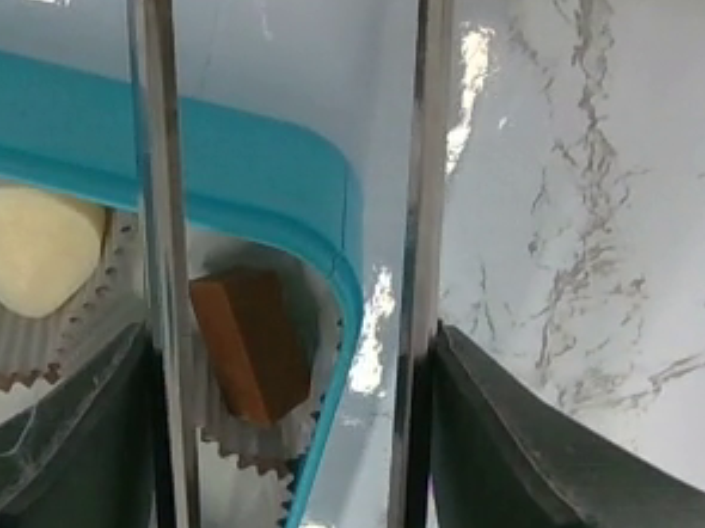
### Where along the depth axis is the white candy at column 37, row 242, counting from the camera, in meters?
0.213 meters

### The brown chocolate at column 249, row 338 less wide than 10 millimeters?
No

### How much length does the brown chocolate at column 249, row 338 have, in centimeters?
3.7 centimeters

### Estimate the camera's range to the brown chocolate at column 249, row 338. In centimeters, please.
21.3 centimeters

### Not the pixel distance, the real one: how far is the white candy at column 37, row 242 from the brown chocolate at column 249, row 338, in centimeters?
5.3 centimeters

